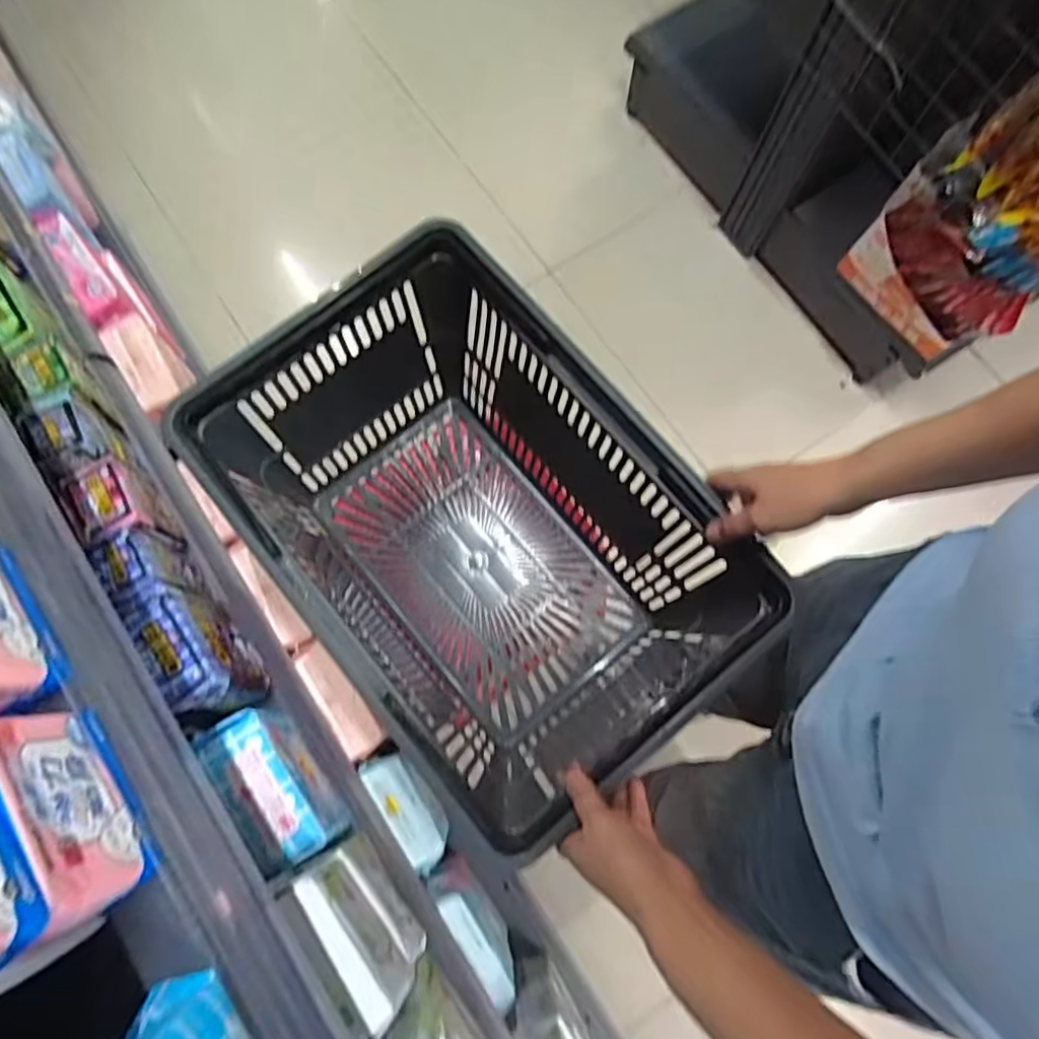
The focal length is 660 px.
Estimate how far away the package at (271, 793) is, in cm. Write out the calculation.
Opposite edges: (230, 715), (311, 859)
Real size ~ 15.0 cm
Apparent size = sqrt((311 - 230)**2 + (859 - 715)**2) = 165 px
Distance = focal length * real size / apparent size = 660 * 15.0 / 165 = 60.0 cm
